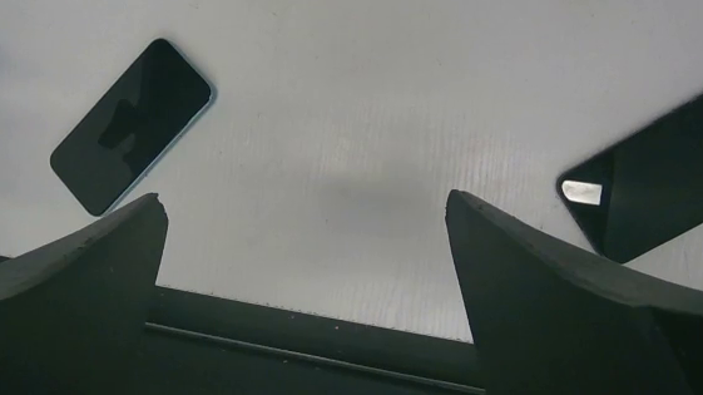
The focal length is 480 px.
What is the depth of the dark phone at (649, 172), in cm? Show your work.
Actual span ≈ 7.1 cm
Opposite edges: (630, 138), (684, 231)
Span in pixels = √((684 − 630)² + (231 − 138)²) = 108 px
Distance = focal length × actual span / span in pixels = 480 × 7.1 / 108 = 31.6 cm
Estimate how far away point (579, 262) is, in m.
0.09
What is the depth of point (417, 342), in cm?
35.5
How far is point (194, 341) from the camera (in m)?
0.38
